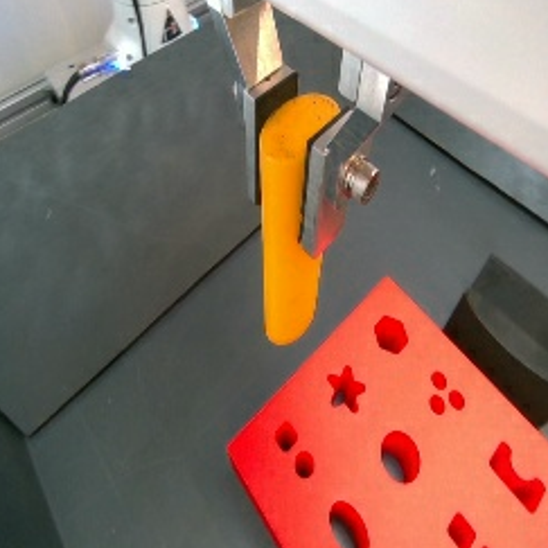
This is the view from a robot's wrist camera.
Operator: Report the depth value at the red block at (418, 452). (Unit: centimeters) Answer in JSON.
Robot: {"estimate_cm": 32.1}
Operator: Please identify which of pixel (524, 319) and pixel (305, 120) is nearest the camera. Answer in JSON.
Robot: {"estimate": "pixel (305, 120)"}
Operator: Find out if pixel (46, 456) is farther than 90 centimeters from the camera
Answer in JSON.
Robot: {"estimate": false}
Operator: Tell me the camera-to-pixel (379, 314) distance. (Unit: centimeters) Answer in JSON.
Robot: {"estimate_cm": 38.7}
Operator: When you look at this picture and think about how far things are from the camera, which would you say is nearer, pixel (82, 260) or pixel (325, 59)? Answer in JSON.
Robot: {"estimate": "pixel (82, 260)"}
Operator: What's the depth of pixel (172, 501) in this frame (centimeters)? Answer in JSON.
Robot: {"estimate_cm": 34.8}
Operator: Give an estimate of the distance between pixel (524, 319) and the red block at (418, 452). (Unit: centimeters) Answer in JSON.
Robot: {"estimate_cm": 20.3}
